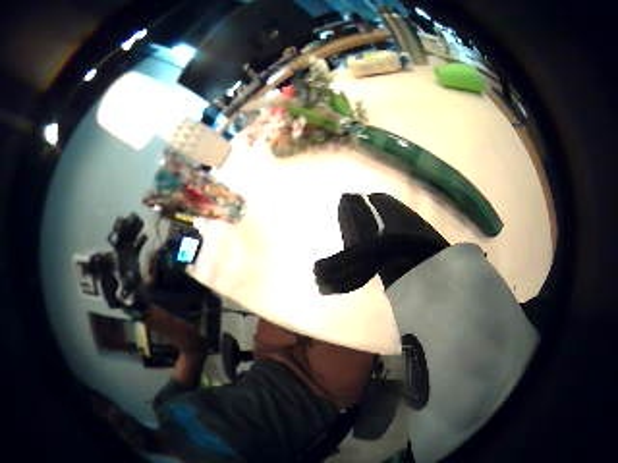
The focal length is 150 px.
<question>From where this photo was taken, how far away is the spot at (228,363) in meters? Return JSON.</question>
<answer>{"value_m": 0.445}</answer>
